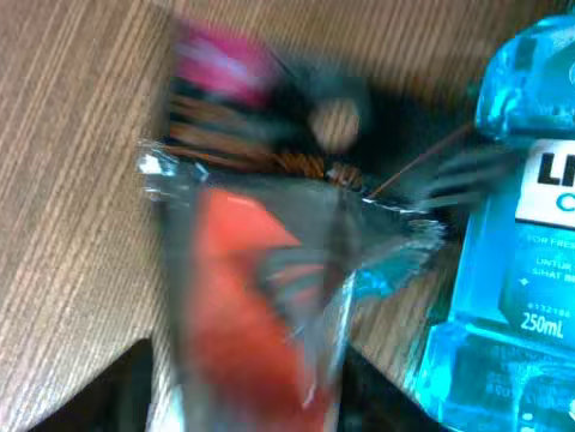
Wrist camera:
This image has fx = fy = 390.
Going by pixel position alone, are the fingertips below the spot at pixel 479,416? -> no
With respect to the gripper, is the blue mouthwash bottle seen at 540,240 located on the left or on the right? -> right
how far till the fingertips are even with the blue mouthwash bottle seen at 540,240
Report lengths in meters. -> 0.024 meters
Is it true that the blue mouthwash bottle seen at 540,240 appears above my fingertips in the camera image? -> yes
